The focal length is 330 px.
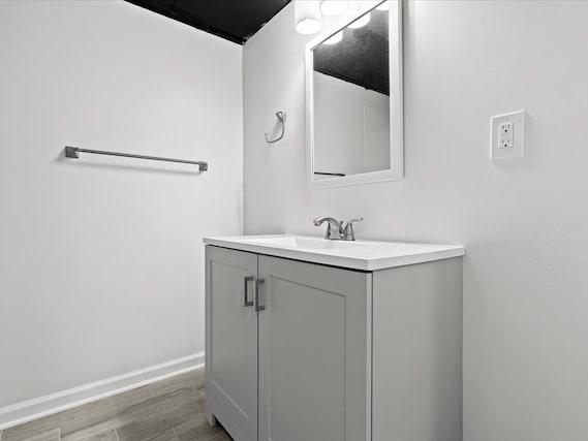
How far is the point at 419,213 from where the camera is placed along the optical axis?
1.20m

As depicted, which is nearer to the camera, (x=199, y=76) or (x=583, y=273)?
(x=583, y=273)

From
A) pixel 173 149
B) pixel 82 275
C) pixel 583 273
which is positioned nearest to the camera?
pixel 583 273

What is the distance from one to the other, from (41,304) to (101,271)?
28cm

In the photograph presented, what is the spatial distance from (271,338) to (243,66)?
1.86 meters

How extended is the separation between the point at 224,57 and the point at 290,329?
186 cm

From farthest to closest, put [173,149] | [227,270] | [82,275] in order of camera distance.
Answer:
[173,149], [82,275], [227,270]

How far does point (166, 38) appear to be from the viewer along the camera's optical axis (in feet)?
6.09

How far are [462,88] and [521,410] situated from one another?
3.22 ft

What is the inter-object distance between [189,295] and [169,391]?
518mm

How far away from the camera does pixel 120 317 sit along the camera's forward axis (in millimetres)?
1705

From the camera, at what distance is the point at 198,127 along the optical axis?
1.99m

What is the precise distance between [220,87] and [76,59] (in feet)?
2.62

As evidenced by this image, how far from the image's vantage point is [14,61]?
4.59 ft

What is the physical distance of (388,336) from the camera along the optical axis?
2.61ft

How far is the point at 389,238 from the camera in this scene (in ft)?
4.24

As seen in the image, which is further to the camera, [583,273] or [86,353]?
[86,353]

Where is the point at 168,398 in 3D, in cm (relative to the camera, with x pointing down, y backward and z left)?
(89, -162, 63)

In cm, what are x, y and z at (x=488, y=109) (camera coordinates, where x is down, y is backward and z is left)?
(-33, -101, -58)

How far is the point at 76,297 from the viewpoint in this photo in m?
1.57

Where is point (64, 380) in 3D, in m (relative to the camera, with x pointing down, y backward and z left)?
(0.77, -1.53, 1.10)

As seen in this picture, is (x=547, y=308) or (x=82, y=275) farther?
(x=82, y=275)

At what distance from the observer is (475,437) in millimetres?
1053
